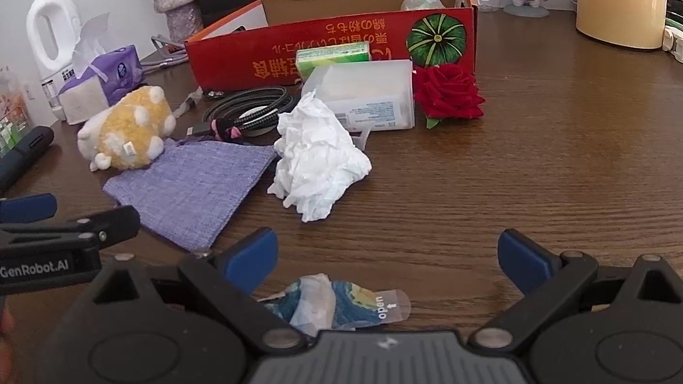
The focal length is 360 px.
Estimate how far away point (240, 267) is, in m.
0.099
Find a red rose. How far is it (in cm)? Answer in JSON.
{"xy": [446, 91], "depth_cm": 26.5}
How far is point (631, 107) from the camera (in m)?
0.278
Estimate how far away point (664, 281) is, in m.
0.065
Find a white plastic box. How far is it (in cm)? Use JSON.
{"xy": [370, 96], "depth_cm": 26.0}
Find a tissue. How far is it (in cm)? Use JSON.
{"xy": [319, 164], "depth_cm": 21.3}
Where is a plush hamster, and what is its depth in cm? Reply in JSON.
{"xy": [125, 137], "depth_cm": 23.6}
